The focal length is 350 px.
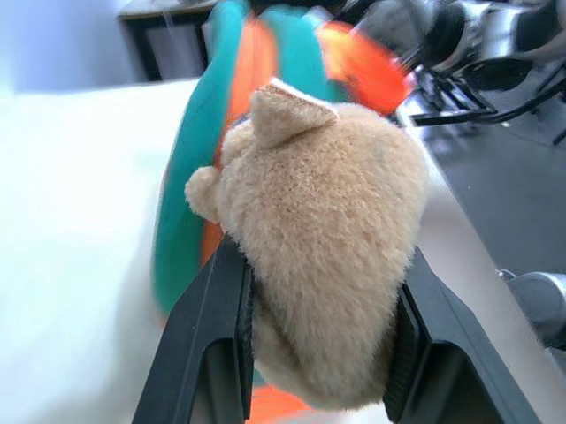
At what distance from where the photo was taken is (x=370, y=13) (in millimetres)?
300

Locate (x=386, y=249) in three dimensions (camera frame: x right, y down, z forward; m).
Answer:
(0.019, 0.007, 0.065)

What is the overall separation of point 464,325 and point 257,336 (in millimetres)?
38

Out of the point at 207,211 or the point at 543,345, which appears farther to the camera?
the point at 543,345

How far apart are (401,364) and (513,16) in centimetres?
37.0

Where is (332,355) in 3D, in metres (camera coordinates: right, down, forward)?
(0.009, 0.026, 0.064)

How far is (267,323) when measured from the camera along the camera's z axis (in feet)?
0.227

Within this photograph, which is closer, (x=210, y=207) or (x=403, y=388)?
(x=403, y=388)

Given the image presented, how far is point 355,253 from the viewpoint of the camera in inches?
2.54

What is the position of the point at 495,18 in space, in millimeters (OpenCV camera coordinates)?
(193, -178, 312)

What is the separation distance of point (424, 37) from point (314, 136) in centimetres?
27.9

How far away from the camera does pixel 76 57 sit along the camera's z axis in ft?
2.697

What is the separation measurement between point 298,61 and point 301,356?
5.71 inches

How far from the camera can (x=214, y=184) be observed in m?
0.098

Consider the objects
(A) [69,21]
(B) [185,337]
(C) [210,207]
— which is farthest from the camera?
(A) [69,21]

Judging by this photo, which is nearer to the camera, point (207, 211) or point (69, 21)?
point (207, 211)

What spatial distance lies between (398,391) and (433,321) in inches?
0.62

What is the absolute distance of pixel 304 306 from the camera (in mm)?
66

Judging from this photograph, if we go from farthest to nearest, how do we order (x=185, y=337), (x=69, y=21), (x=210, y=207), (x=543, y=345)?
(x=69, y=21) → (x=543, y=345) → (x=210, y=207) → (x=185, y=337)

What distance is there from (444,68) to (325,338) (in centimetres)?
33.9

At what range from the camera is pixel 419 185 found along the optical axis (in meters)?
0.071

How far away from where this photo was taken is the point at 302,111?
73mm

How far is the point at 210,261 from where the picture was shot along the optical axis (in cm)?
7.2
